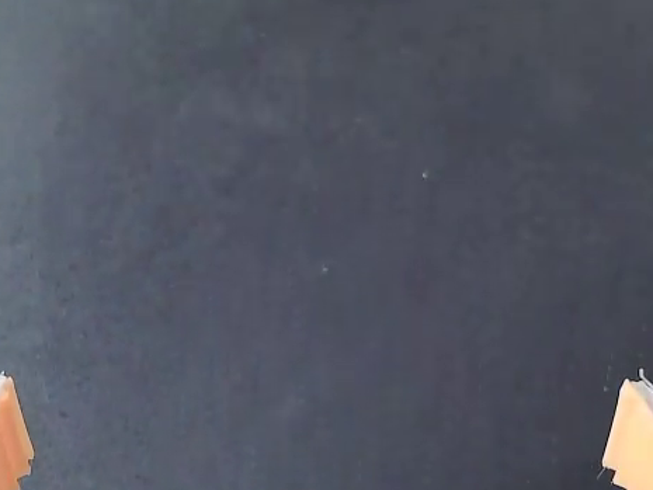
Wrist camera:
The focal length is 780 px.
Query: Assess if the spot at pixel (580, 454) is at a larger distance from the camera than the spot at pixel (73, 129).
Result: no
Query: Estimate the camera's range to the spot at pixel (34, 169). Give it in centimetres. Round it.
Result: 45
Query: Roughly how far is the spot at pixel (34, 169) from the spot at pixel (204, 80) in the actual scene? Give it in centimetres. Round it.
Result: 12
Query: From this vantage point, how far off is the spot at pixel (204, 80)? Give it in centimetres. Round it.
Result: 45
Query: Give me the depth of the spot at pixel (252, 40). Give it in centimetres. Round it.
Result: 46
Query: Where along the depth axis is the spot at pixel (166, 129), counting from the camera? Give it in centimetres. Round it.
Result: 44
